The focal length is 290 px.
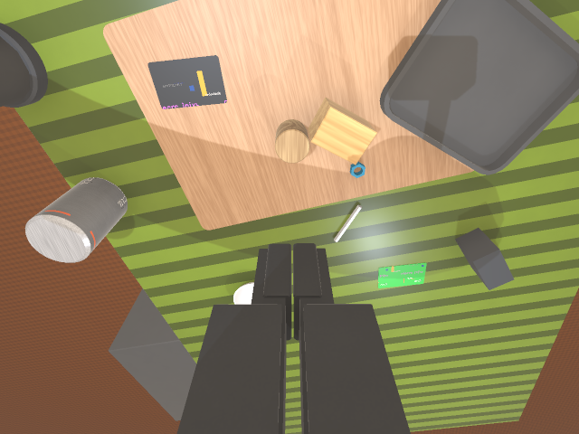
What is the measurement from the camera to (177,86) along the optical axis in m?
0.361

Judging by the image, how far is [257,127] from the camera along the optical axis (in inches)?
15.39

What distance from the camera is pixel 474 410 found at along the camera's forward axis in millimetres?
836

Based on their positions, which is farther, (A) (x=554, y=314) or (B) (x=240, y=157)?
(A) (x=554, y=314)

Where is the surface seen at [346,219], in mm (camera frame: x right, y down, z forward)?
(93, 4, 473)

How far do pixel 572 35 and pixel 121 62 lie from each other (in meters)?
0.528

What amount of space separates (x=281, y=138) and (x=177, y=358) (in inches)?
50.77

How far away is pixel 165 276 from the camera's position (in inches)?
21.22

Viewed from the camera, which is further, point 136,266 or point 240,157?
point 136,266

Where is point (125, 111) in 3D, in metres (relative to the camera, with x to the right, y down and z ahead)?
(-0.214, -0.137, 0.379)

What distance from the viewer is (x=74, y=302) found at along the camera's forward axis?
1790mm

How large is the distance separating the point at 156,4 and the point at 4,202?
1.646 m

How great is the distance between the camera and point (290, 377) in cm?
73.3

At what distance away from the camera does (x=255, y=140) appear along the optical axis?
0.400 metres

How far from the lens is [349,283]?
21.78 inches

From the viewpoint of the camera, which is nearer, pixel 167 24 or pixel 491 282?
pixel 167 24

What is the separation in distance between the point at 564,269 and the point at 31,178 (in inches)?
74.53
